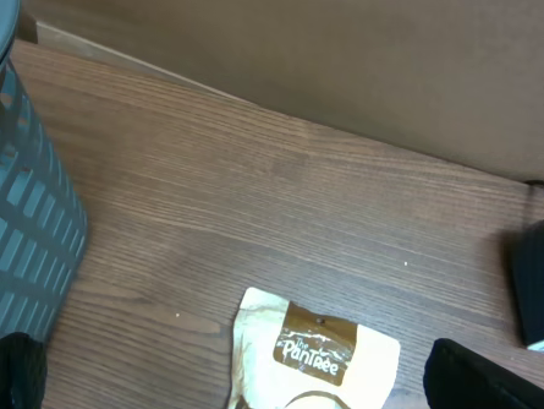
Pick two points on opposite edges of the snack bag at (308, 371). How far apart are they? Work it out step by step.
True size ~ 14.8 cm
Edge pixels: (232, 360), (392, 383)
Apparent size = sqrt((392 - 232)**2 + (383 - 360)**2) = 162 px
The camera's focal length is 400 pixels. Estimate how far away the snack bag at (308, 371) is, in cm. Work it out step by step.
Depth = focal length * true size / apparent size = 400 * 14.8 / 162 = 36.5 cm
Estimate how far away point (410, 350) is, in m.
0.381
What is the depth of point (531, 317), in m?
0.372
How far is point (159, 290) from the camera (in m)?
0.399
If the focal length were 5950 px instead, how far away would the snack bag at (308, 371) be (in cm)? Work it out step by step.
Depth = focal length * true size / apparent size = 5950 * 14.8 / 162 = 543.6 cm
